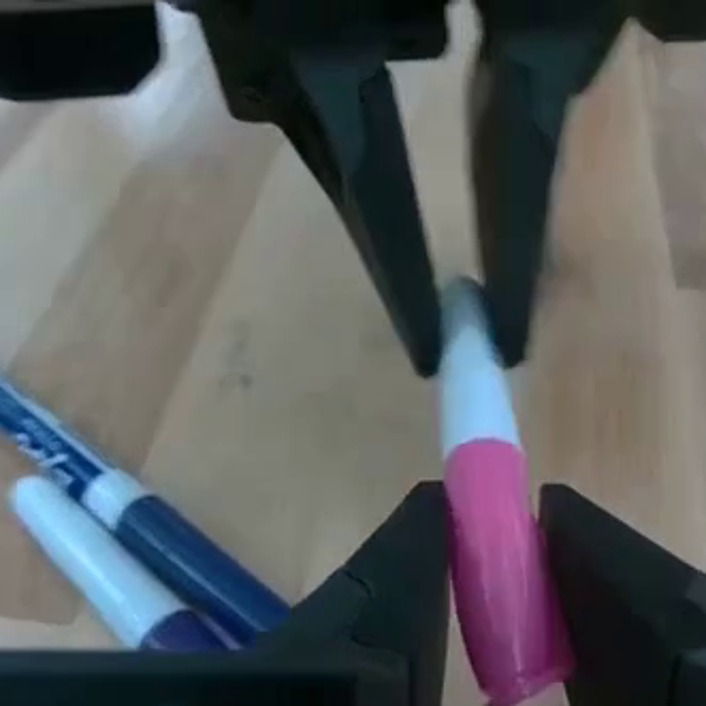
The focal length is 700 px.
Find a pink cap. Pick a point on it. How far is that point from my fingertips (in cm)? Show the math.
Where the fingertips would meet: at (497, 507), depth ≈ 10.9 cm
Pink cap: at (487, 512), depth ≈ 9.5 cm
Ahead = object depth - fingertip depth = 9.5 - 10.9 = -1.4 cm
Right of the fingertips ≈ -0.3 cm
Down from the fingertips ≈ -0.2 cm
Straight-line distance = √(ahead² + right² + down²) = √((-1.4)² + (-0.3)² + (-0.2)²) = 1.4 cm
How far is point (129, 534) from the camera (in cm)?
13.9
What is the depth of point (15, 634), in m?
0.134
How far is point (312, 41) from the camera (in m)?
0.120
